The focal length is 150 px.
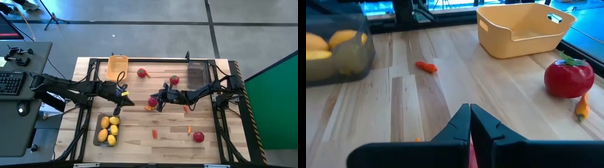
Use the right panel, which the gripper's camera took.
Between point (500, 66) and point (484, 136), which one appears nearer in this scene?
point (484, 136)

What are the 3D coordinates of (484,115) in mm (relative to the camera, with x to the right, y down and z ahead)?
(15, 17, 83)

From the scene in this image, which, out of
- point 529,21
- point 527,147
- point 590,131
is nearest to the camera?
point 527,147

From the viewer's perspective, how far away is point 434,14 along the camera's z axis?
52.8 centimetres

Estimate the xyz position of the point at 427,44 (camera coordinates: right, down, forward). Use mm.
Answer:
(-80, -107, 401)

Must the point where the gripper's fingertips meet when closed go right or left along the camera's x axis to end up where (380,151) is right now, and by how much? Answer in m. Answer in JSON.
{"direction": "left", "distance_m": 0.028}

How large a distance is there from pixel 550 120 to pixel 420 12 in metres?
0.458

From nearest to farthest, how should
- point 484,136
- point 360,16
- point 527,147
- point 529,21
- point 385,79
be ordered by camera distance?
1. point 527,147
2. point 484,136
3. point 385,79
4. point 360,16
5. point 529,21

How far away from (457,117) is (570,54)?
0.396 meters

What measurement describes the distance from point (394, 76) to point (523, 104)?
0.809 feet

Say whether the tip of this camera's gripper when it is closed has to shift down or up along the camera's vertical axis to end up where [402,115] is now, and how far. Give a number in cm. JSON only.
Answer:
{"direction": "down", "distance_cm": 2.9}

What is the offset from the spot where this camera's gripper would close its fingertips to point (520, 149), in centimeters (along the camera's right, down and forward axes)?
(0.6, -0.1, -6.9)

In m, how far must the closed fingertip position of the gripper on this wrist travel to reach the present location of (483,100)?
0.150

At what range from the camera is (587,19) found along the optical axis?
2.877 metres

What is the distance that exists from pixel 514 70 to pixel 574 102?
11.9 centimetres

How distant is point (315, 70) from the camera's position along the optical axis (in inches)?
9.76

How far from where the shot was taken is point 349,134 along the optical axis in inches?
8.05

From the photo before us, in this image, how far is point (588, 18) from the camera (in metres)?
2.919

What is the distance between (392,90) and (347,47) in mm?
99

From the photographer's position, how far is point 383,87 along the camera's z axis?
10.82 inches

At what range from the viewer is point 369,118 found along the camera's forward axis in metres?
0.224

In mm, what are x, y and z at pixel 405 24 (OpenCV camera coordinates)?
(-159, -182, 455)

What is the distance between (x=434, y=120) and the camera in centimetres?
22.5

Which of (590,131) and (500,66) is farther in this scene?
(500,66)

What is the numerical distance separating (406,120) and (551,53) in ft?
1.208

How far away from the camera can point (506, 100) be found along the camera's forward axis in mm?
257

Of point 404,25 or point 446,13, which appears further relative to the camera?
point 446,13
